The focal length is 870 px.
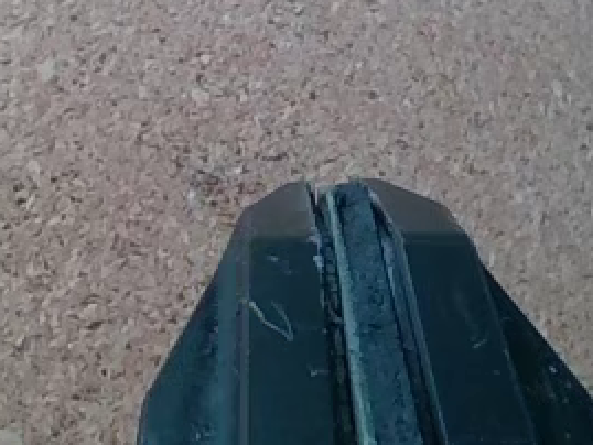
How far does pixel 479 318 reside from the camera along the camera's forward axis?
70 millimetres

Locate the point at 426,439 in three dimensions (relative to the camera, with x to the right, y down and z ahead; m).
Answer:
(0.009, 0.015, 0.063)

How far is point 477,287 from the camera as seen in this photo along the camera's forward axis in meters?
0.07

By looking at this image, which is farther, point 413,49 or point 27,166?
point 413,49

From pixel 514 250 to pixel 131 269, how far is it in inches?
3.10

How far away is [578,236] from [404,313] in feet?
0.42

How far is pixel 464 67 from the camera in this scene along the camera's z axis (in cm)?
20.5

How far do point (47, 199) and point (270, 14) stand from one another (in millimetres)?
70

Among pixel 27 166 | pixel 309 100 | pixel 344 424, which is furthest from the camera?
pixel 309 100

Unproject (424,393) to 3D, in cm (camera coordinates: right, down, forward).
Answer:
(0.9, 1.2, 6.6)

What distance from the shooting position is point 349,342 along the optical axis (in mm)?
69

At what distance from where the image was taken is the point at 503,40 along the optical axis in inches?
8.33

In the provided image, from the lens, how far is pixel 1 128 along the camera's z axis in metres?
0.17

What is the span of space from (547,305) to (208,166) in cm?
7.3

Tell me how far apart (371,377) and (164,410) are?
16 millimetres

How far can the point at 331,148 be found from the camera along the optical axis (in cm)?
18.6

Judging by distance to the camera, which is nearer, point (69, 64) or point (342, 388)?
point (342, 388)

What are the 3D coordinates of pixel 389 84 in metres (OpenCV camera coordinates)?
(0.021, -0.032, 0.198)

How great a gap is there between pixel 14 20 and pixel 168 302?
0.07 meters

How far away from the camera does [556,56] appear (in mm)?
212

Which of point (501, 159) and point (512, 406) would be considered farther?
point (501, 159)

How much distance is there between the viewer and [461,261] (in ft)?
0.25

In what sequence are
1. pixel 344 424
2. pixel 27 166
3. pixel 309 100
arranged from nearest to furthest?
1. pixel 344 424
2. pixel 27 166
3. pixel 309 100
